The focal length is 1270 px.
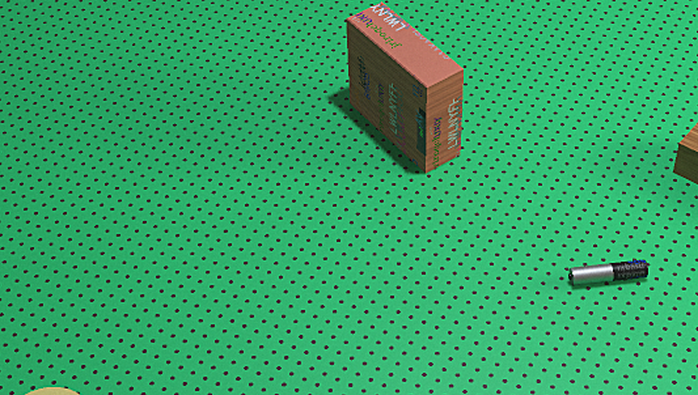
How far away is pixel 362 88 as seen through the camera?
82.2 centimetres

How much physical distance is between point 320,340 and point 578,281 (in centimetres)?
15.2

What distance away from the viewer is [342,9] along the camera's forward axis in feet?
3.017

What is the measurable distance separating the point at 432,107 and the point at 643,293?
165 mm

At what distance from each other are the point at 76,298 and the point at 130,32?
246 millimetres

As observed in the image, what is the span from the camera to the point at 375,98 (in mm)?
813

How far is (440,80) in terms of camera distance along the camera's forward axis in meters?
0.752

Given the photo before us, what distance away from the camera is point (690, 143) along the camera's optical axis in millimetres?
776

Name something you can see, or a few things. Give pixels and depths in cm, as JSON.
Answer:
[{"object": "box", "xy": [405, 86], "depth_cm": 77.1}, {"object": "battery", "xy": [608, 272], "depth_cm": 72.8}]

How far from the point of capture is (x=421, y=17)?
910mm

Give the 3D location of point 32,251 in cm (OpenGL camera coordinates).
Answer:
(-19.2, -3.3, -76.7)

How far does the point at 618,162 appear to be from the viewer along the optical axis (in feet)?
2.631

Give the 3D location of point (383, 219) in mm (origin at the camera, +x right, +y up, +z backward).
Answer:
(21, -13, -776)

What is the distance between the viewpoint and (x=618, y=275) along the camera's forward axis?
729mm
